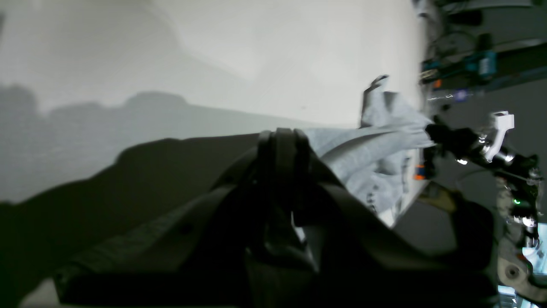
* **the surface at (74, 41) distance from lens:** 11 cm
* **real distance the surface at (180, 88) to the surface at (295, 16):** 15 cm
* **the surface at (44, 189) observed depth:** 11 cm
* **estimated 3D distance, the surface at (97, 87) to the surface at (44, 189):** 6 cm
